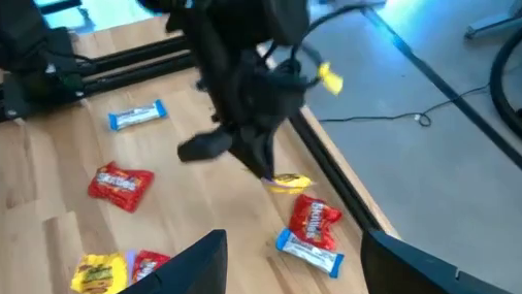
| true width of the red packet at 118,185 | 0.051m |
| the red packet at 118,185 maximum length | 0.077m |
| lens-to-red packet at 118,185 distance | 0.488m |
